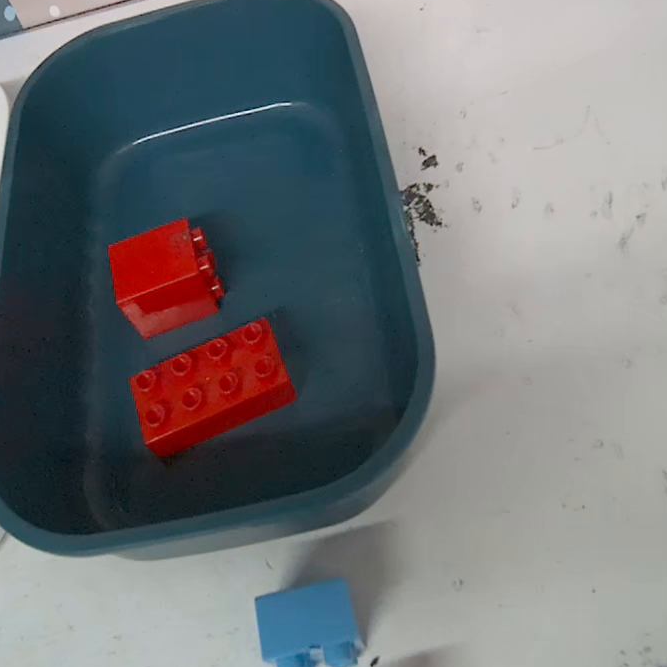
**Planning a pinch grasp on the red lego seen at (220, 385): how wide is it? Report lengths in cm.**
Somewhere near 3.5 cm.

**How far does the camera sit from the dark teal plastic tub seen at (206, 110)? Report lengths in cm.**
36.9 cm, roughly.

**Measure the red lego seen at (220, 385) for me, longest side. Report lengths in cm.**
About 6.2 cm, I think.

